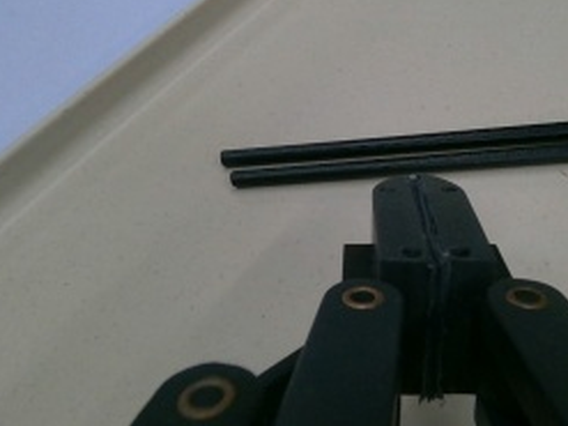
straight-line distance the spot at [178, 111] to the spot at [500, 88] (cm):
10.1
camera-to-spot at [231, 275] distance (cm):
13.4
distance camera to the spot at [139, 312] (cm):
13.4
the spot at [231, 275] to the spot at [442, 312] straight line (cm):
7.4
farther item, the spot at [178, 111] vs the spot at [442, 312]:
spot at [178, 111]
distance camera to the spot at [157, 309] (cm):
13.3
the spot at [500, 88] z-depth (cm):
14.5
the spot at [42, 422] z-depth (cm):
12.6
